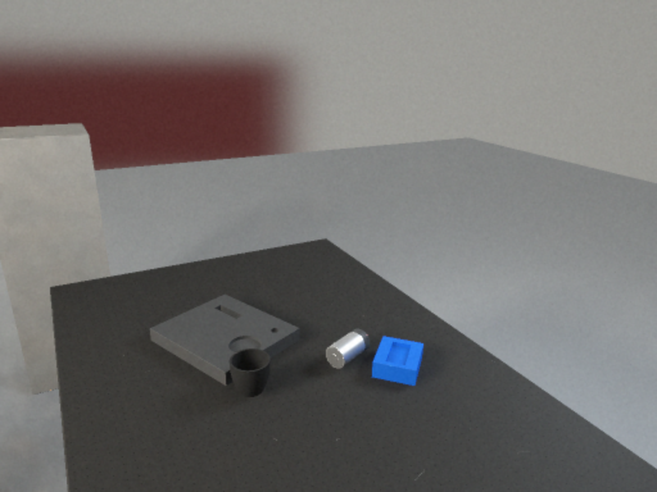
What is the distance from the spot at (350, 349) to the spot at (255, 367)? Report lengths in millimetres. 131
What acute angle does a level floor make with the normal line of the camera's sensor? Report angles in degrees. 22
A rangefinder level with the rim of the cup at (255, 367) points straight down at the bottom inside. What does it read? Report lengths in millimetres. 43
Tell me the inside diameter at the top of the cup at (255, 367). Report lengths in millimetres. 46
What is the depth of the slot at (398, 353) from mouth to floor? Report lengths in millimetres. 6
